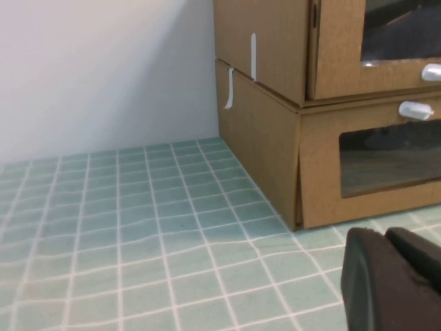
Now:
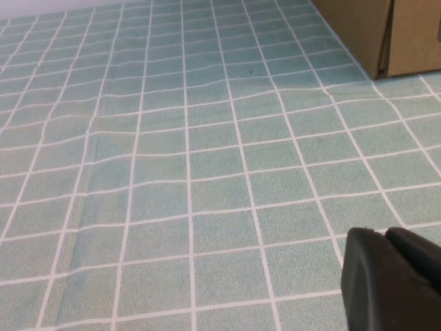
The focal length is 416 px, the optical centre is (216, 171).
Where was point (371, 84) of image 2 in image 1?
[292, 236]
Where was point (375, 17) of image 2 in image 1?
[287, 179]
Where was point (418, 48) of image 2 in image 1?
[327, 204]
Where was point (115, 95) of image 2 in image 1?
[47, 256]
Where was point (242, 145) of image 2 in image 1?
[175, 307]
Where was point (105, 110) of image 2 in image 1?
[34, 274]
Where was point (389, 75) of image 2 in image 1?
[306, 227]
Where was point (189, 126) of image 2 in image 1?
[122, 288]
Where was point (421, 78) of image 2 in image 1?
[334, 228]
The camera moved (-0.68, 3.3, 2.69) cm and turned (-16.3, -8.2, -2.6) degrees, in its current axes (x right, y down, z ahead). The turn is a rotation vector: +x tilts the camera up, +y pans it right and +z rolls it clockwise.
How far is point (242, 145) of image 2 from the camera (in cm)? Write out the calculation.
In image 1: (175, 307)
Lens distortion: small
Without the rotation = (175, 307) rotated by (16.3, 8.2, 2.6) degrees = (232, 183)
Parallax in y = 183 - 145 = 38 px
Pixels from centre = 183 - 171 = 12 px
Depth = (focal length × move down - pixels from centre × move ahead) / parallax = (416 × 3.3 - 12 × 2.69) / 38 = (1372.8 - 32.28) / 38 = 1340.52 / 38 = 35.3 cm
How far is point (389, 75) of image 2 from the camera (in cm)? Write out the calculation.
In image 1: (306, 227)
Lens distortion: small
Without the rotation = (306, 227) rotated by (16.3, 8.2, 2.6) degrees = (371, 113)
Parallax in y = 113 - 75 = 38 px
Pixels from centre = 113 - 171 = -58 px
Depth = (focal length × move down - pixels from centre × move ahead) / parallax = (416 × 3.3 - (-58) × 2.69) / 38 = (1372.8 - (-156.02)) / 38 = 1528.82 / 38 = 40.2 cm
